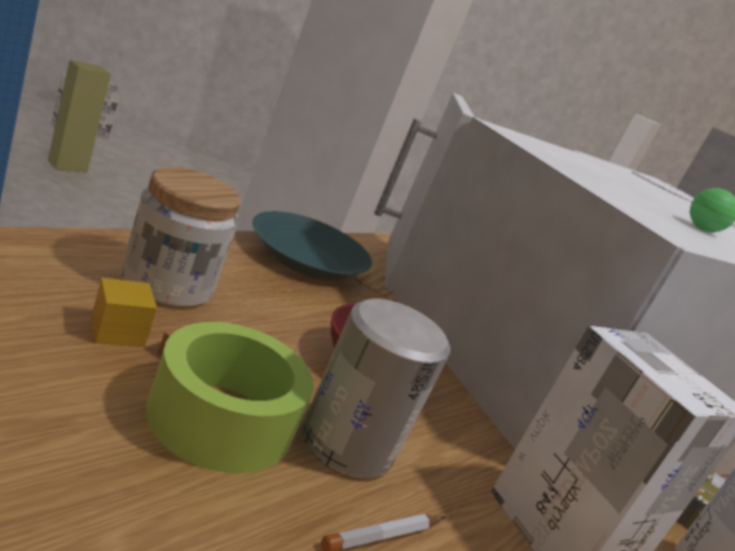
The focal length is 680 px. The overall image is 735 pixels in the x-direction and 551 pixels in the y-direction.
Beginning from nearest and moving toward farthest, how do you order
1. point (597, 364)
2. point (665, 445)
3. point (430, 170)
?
point (665, 445), point (597, 364), point (430, 170)

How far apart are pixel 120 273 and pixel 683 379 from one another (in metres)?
0.453

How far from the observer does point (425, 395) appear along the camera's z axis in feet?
1.524

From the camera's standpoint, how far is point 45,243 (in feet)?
1.972

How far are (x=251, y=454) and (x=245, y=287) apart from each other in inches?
10.21

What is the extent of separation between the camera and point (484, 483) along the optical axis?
0.535 m

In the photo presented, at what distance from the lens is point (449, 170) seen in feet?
2.397

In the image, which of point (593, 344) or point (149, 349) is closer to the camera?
point (593, 344)

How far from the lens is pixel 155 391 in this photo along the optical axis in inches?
17.53

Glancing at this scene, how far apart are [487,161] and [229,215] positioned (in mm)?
267

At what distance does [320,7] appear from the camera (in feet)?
7.931

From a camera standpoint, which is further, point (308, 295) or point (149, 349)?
point (308, 295)

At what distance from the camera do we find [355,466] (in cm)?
47.2

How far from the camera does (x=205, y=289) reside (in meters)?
0.593

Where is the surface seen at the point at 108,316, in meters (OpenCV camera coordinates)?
(-0.189, 0.030, 0.496)

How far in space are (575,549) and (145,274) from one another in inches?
15.38

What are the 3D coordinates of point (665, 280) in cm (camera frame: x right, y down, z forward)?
(21.8, 0.3, 49.6)
